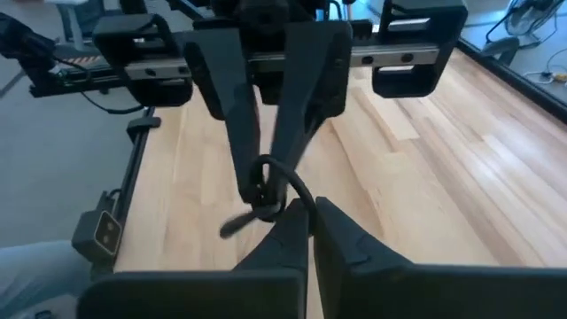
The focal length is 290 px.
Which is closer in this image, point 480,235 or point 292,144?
point 292,144

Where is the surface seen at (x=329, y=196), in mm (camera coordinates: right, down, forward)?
(67, 49, 406)

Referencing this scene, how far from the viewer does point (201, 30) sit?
13.2 cm

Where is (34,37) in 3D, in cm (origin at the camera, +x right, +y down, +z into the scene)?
(-49.9, -25.1, 57.7)

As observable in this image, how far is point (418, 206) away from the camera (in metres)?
0.387

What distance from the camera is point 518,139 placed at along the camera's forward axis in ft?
1.537

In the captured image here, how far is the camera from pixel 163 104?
0.188m

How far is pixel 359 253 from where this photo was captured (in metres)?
0.065

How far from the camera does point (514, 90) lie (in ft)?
1.865

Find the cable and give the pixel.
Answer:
(299, 186)

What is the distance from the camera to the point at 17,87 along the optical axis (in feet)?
7.953

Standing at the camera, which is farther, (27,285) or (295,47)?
(27,285)

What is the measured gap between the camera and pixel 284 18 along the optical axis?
0.142 metres

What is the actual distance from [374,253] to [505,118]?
593 mm

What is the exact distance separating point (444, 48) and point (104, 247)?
37.9 cm

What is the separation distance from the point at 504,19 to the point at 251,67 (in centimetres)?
340.8

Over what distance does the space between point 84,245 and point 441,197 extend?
0.449m

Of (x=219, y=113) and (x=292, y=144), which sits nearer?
(x=292, y=144)
